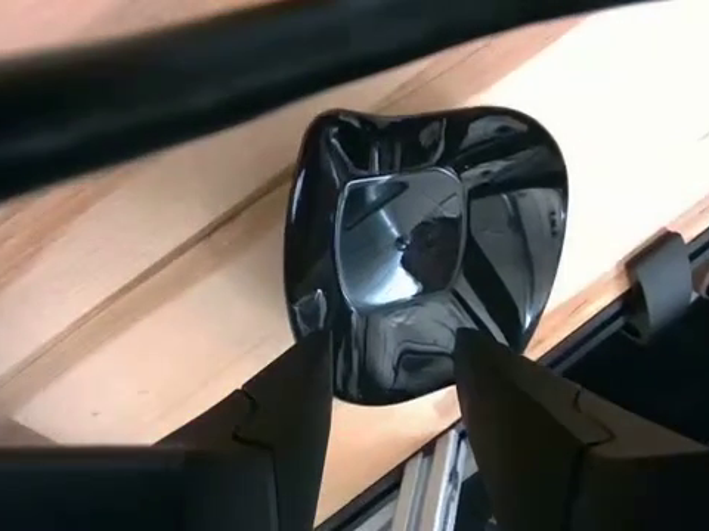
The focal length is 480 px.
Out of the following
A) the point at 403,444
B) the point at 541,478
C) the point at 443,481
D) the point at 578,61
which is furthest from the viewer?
the point at 403,444

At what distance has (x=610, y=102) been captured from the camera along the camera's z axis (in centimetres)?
15.2

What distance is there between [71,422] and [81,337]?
0.099 feet

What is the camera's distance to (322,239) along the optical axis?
10.8 cm

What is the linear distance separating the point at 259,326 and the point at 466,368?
67 mm

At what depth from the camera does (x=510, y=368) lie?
0.08 metres

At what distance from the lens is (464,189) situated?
0.376 feet

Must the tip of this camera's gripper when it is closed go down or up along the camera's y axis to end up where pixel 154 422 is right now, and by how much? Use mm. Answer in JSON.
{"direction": "down", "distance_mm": 27}

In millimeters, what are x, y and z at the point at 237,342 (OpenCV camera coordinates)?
(-35, 23, 140)

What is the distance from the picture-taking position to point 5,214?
100 millimetres

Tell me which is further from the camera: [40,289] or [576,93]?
[576,93]

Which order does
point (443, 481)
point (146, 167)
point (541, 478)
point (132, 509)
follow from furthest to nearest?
point (443, 481) → point (146, 167) → point (541, 478) → point (132, 509)

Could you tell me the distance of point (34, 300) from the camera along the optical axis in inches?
4.36

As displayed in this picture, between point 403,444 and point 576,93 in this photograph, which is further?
point 403,444

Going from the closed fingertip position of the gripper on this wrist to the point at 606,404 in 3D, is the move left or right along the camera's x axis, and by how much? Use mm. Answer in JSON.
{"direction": "right", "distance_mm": 27}

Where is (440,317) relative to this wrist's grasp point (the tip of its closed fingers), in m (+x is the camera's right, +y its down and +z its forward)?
(0.012, -0.007, 0.012)

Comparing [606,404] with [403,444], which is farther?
[403,444]

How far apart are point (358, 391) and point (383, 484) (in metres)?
0.09

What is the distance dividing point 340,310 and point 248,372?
0.05 metres

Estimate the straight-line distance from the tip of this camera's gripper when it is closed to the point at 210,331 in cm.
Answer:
5.6

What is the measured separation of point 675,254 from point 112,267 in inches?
8.44

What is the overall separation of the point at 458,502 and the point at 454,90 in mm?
134

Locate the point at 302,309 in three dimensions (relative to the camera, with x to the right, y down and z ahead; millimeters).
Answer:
(-13, 10, 114)

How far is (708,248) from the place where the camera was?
0.21 m

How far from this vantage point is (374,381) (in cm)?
12.0

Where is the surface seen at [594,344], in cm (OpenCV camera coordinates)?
(11.0, 3.6, 21.9)

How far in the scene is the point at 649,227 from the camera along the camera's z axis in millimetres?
195
